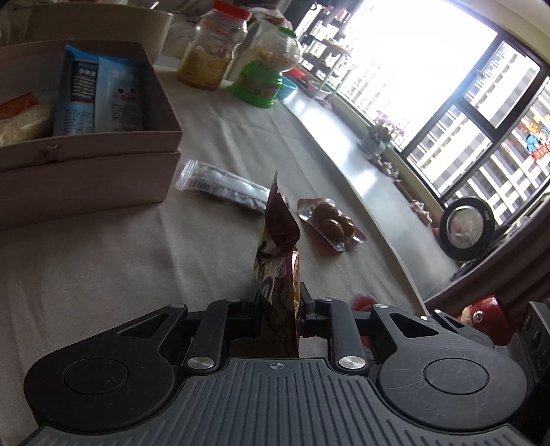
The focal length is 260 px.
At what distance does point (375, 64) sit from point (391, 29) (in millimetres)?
537

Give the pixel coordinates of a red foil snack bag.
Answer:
[278,260]

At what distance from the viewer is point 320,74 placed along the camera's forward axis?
122.21 inches

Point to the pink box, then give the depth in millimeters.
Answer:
[103,144], 118 millimeters

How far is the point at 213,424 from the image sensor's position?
0.04 metres

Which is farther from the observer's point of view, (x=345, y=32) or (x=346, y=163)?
(x=345, y=32)

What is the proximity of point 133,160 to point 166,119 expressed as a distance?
0.04 metres

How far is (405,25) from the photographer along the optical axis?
2041 mm

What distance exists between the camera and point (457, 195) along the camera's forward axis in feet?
7.38

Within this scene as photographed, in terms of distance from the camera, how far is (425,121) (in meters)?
2.31

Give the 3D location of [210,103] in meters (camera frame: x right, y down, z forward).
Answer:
(-0.095, -0.181, 0.338)

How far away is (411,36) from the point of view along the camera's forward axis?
205.3cm

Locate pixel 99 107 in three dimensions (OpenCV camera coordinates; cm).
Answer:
(-13.7, -9.4, 15.1)

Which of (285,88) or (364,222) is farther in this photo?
(285,88)

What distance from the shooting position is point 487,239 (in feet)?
4.32

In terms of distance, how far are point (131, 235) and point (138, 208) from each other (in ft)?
0.09

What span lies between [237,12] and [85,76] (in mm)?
262

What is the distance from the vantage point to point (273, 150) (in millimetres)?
336

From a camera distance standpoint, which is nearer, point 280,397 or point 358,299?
point 280,397
